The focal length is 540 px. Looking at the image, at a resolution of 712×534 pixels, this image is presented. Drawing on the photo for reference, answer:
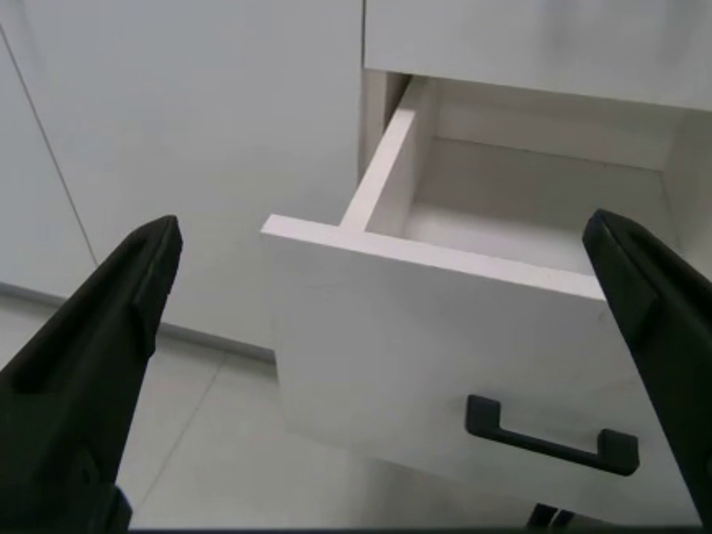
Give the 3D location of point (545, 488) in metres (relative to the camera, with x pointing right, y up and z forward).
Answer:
(0.139, -0.163, 0.396)

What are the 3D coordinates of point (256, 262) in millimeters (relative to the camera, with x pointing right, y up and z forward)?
(-122, 5, 657)

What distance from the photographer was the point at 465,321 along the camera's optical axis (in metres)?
0.311

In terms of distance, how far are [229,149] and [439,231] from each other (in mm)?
237

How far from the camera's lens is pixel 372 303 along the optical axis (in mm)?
322

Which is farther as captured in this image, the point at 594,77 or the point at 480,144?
the point at 480,144

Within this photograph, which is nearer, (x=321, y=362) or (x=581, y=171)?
(x=321, y=362)

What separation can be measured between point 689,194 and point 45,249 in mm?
811

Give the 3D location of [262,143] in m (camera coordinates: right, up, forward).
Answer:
(-0.095, 0.125, 0.546)

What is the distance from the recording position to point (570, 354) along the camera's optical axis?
0.999 feet

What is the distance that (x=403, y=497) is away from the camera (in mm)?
709

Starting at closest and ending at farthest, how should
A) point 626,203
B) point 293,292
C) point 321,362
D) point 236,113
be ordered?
point 293,292
point 321,362
point 236,113
point 626,203

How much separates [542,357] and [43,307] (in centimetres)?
88.9

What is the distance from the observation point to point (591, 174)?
65.2cm

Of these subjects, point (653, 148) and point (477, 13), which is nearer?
point (477, 13)

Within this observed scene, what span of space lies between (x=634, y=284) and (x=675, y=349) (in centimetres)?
1.7

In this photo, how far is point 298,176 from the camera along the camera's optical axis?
22.03 inches

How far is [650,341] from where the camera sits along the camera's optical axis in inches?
4.26

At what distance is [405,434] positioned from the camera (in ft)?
1.317

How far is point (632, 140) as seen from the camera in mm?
649

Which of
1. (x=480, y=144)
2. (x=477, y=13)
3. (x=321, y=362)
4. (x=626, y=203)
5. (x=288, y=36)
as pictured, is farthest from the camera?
(x=480, y=144)

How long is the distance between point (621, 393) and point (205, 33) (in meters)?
0.443

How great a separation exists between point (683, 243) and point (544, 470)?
1.062ft
